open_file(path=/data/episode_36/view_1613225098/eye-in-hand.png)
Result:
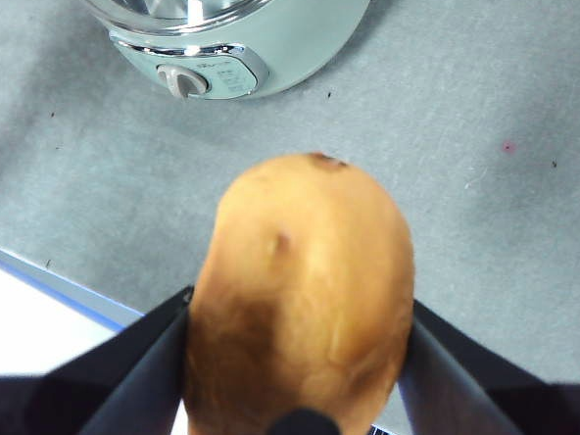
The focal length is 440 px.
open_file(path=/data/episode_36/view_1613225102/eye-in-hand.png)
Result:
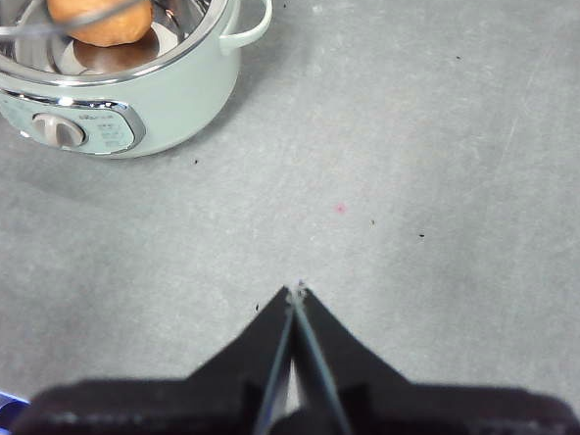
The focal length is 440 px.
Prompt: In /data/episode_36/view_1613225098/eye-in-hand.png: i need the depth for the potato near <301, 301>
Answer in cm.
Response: Maybe 8.6cm.

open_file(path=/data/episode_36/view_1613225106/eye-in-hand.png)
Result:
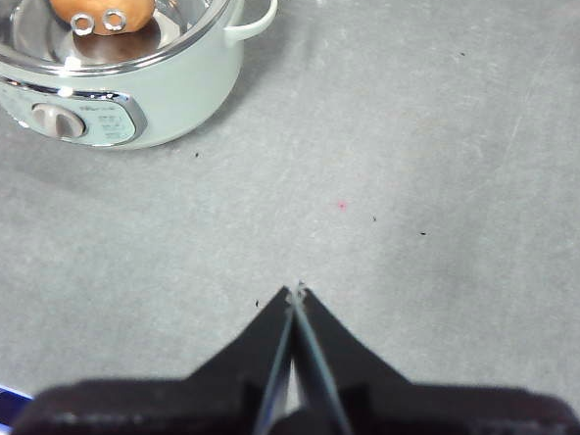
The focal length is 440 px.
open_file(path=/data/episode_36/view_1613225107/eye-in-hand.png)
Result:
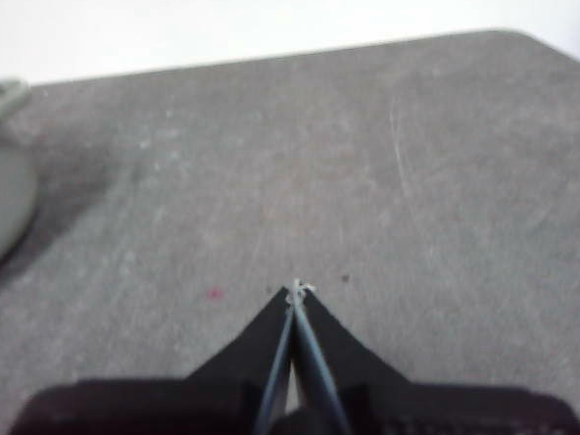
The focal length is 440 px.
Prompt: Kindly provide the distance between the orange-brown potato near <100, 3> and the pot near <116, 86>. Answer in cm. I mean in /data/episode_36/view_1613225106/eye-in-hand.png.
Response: My estimate is 9.8cm.

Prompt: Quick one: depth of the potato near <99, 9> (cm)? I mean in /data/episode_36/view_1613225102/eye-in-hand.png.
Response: Somewhere near 39.2cm.

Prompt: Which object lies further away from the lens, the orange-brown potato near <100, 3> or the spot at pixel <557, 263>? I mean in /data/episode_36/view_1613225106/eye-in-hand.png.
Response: The farther one is the spot at pixel <557, 263>.

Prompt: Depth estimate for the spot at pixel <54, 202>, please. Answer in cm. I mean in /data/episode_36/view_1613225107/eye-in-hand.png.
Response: It's roughly 42.2cm from the lens.

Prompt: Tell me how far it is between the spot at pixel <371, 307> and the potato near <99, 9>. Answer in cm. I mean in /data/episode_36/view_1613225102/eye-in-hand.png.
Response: About 37.1cm.

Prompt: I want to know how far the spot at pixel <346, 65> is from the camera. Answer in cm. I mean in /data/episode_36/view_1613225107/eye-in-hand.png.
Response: 65.8cm.

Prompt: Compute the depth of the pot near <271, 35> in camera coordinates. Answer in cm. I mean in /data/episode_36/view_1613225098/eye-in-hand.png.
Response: Roughly 31.9cm.

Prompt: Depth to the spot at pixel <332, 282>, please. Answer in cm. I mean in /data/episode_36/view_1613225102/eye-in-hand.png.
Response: Looks like 43.9cm.

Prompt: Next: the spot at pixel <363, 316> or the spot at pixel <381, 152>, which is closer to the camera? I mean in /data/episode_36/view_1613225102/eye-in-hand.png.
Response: The spot at pixel <363, 316> is closer.

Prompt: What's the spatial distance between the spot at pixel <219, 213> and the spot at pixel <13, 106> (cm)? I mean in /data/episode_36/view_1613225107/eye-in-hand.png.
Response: 16.6cm or so.

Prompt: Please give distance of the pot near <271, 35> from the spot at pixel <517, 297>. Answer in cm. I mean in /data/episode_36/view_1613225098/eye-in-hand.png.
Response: Approximately 27.8cm.

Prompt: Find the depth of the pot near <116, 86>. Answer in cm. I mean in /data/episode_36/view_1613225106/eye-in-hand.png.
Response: Looks like 34.6cm.

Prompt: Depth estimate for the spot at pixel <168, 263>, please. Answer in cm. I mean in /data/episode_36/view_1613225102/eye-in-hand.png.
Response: Around 43.0cm.

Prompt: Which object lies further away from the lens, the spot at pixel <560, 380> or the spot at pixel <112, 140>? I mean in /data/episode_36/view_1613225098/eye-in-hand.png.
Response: the spot at pixel <112, 140>

